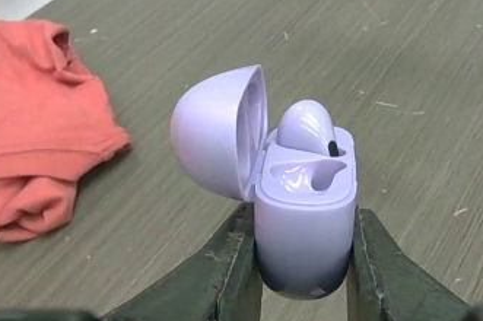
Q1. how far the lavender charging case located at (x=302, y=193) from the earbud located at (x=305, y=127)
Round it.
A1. Approximately 0.02 m.

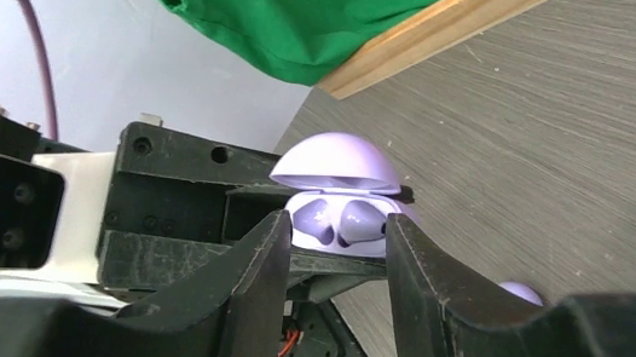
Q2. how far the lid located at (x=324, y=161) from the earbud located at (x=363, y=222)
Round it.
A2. Approximately 0.02 m.

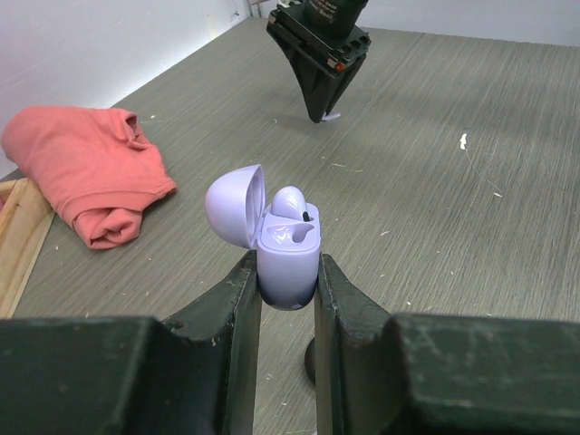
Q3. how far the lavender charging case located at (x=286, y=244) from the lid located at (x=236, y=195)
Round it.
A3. Approximately 0.02 m.

